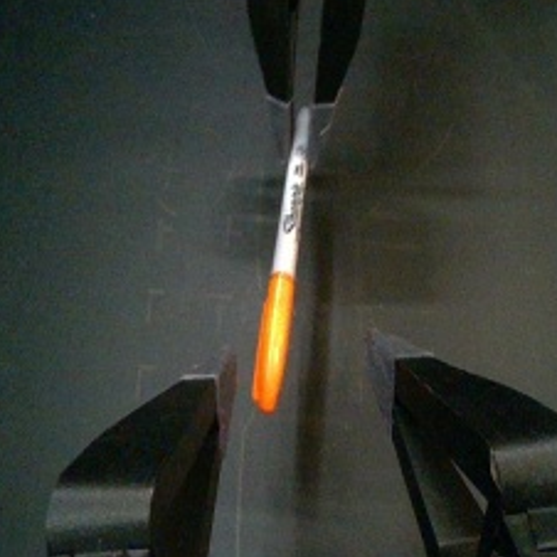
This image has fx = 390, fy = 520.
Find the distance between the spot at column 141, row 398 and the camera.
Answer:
25.3 cm
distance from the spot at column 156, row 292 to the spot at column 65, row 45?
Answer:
21.4 cm
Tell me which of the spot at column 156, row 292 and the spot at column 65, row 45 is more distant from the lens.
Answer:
the spot at column 65, row 45
